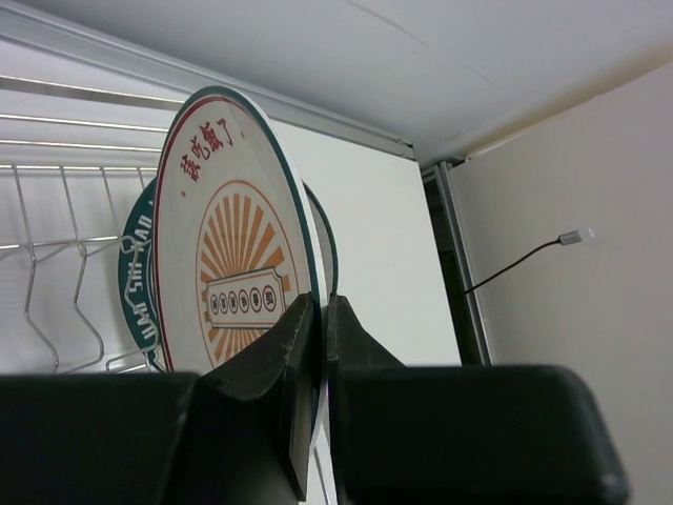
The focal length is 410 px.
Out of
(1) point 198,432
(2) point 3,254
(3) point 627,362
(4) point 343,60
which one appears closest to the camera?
(1) point 198,432

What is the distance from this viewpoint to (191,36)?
1.492ft

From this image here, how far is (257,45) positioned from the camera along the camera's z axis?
48.7 cm

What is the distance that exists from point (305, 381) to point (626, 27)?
28.95 inches

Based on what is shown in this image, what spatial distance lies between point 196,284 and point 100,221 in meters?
0.209

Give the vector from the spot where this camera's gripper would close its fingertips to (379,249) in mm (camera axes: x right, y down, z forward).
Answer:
(64, -23, 461)

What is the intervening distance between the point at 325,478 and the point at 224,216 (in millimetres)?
369

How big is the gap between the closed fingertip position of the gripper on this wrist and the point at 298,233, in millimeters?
27

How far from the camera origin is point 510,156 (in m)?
0.850

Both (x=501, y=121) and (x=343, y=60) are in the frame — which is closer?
(x=343, y=60)

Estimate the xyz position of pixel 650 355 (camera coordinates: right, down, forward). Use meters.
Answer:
(0.507, 0.167, 0.667)

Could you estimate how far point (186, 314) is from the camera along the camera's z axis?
21.7 centimetres

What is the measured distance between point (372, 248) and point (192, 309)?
409mm

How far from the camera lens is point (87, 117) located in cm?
37.5

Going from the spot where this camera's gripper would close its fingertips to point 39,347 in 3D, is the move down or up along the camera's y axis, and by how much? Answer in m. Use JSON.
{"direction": "down", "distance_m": 0.053}

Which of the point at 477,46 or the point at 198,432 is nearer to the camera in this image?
the point at 198,432

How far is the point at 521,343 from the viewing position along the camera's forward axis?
0.825 metres

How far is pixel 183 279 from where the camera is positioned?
21.6 centimetres

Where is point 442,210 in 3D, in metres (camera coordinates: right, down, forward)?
(0.234, -0.097, 0.951)

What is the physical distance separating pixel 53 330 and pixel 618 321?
2.640ft

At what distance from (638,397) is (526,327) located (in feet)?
0.685

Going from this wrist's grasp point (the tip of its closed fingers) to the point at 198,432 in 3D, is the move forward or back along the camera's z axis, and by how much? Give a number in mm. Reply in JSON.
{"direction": "back", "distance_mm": 113}

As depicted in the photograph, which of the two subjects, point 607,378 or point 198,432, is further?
point 607,378

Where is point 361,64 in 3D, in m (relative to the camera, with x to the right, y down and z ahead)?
(0.028, -0.256, 0.560)

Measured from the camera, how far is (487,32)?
0.543 metres

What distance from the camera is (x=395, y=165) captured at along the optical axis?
2.297ft

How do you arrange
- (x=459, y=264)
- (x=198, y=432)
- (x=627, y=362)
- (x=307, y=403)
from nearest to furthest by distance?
(x=198, y=432) < (x=307, y=403) < (x=627, y=362) < (x=459, y=264)
